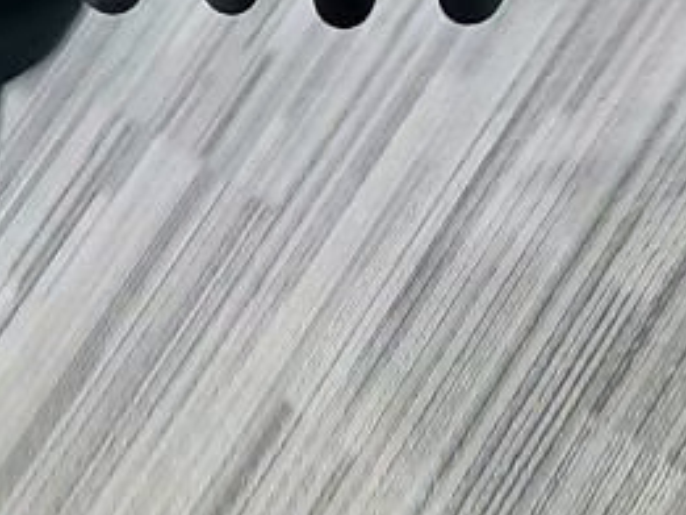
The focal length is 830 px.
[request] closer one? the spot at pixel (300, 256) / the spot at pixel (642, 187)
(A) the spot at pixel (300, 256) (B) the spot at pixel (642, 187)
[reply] (B)
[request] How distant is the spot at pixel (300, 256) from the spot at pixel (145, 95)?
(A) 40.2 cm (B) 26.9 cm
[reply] (B)
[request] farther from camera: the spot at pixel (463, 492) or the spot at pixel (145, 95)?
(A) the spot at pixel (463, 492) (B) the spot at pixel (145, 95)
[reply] (B)
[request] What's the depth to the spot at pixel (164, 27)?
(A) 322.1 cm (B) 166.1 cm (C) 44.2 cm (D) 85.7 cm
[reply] (D)
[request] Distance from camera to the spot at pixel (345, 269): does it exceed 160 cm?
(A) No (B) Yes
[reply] (A)
